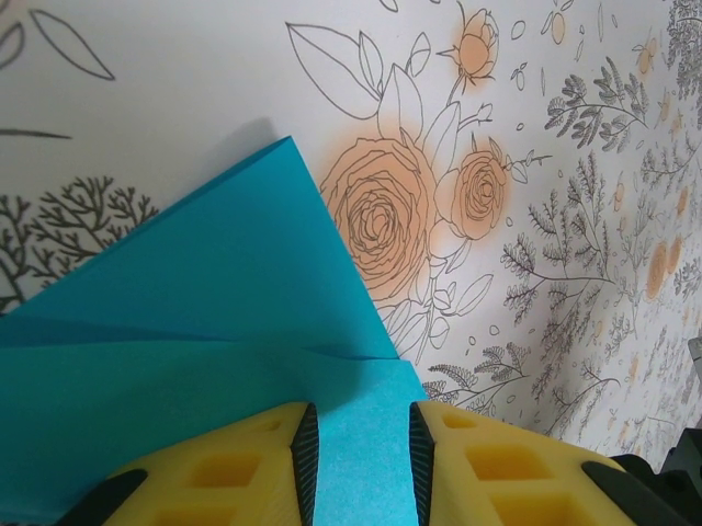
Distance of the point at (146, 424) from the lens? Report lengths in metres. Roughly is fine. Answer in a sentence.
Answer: Measured from the camera, the point at (146, 424) is 0.07 metres away.
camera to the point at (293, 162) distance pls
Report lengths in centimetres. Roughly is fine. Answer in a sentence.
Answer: In camera coordinates, the point at (293, 162) has a depth of 8 centimetres.
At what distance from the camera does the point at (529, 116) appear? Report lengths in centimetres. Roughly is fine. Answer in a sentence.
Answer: The point at (529, 116) has a depth from the camera of 14 centimetres.
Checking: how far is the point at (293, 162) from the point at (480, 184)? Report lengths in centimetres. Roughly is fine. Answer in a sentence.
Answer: Between the point at (293, 162) and the point at (480, 184), the distance is 7 centimetres.
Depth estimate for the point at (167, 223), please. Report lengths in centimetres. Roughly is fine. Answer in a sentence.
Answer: Seen from the camera, the point at (167, 223) lies at a depth of 7 centimetres.
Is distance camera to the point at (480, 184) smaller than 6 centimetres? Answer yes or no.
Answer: No
